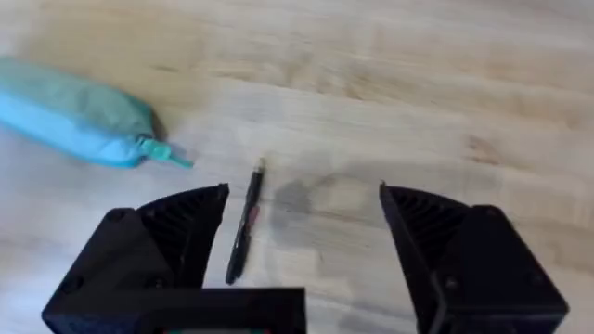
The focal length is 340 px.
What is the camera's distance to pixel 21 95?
1.046 feet

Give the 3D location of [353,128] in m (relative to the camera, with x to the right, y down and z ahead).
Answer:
(0.059, -0.038, 0.386)

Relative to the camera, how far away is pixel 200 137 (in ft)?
1.30

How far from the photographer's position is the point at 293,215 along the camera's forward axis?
1.261 feet

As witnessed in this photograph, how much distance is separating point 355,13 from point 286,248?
11.09 inches

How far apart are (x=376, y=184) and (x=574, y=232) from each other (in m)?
0.21

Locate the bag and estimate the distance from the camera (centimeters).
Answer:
(74, 116), 31.5 centimeters

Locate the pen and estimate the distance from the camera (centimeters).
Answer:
[245,223], 38.3 centimeters

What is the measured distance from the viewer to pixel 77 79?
359 mm

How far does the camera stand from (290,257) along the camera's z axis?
38.2cm

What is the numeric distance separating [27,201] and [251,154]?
27.7 centimetres

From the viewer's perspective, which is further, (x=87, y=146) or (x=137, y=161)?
(x=137, y=161)

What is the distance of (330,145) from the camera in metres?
0.39

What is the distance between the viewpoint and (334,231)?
38.0 centimetres

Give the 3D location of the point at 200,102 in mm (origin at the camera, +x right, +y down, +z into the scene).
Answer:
(-119, -70, 400)

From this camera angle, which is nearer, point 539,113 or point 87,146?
point 87,146

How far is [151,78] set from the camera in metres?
0.41

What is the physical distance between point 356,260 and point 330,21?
0.28 m
